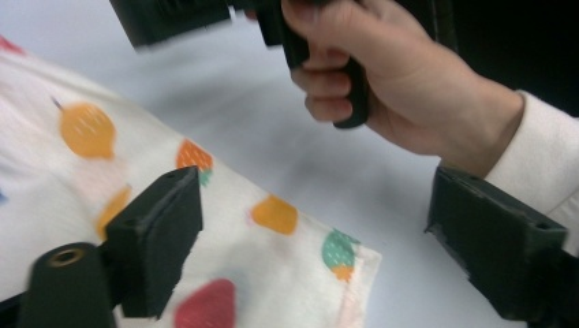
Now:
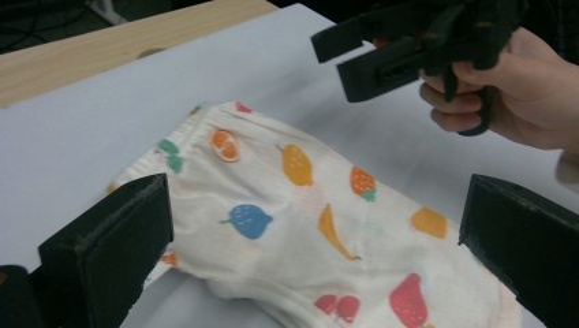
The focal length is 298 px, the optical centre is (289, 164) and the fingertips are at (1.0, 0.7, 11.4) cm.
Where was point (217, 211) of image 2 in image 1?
out of view
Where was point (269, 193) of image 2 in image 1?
[23, 164]
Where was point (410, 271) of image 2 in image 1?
[219, 276]
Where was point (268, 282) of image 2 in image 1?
out of view
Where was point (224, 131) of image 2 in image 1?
out of view
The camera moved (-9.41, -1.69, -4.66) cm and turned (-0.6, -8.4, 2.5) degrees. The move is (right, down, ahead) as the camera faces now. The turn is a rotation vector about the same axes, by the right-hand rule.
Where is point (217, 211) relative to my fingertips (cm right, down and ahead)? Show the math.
In image 1: out of view, so can't triangulate
Depth by eye ≈ 18.6 cm
Right of the camera = (x − centre x) × depth ÷ focal length = (217 − 289) × 18.6 ÷ 298 = -4.5 cm
Down from the camera = (y − centre y) × depth ÷ focal length = (211 − 164) × 18.6 ÷ 298 = 2.9 cm
Offset = (right, down, depth) − fingertips = (-4.5, 2.9, 18.6) − (1.0, 0.7, 11.4) = (-5.5, 2.2, 7.2) cm
Between the fingers? no
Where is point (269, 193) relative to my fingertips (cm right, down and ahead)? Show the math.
In image 1: (23, 164)
Lens distortion: small
With the camera's turn undone = (23, 164) rotated by (0.6, 8.4, -2.5) degrees = (93, 171)
Parallax in x = 93 − 269 = -176 px
Pixels from centre = 93 − 289 = -196 px
Depth = (focal length × move right − pixels from centre × move ahead) ÷ parallax = (298 × (-9.41) − (-196) × (-4.66)) ÷ (-176) = (-2804.18 − 913.36) ÷ (-176) = -3717.54 ÷ (-176) = 21.1 cm
Right of the camera = (x − centre x) × depth ÷ focal length = (269 − 289) × 21.1 ÷ 298 = -1.4 cm
Down from the camera = (y − centre y) × depth ÷ focal length = (193 − 164) × 21.1 ÷ 298 = 2.1 cm
Offset = (right, down, depth) − fingertips = (-1.4, 2.1, 21.1) − (1.0, 0.7, 11.4) = (-2.4, 1.4, 9.7) cm
Between the fingers? no
